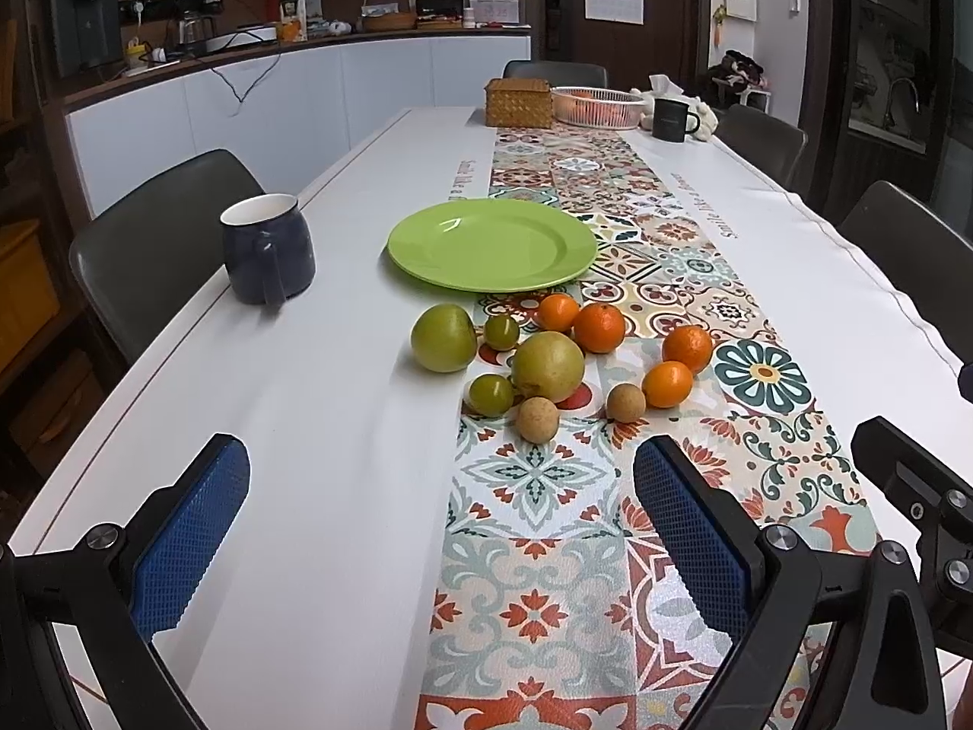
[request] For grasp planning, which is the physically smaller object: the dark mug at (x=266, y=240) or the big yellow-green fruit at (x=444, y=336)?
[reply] The big yellow-green fruit.
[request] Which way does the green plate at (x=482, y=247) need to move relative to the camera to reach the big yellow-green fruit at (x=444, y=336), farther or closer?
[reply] Closer.
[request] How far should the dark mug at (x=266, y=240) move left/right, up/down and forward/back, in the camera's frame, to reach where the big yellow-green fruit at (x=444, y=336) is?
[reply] 156 millimeters right, 78 millimeters down, 70 millimeters back.
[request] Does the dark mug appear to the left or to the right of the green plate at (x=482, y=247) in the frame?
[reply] Left.
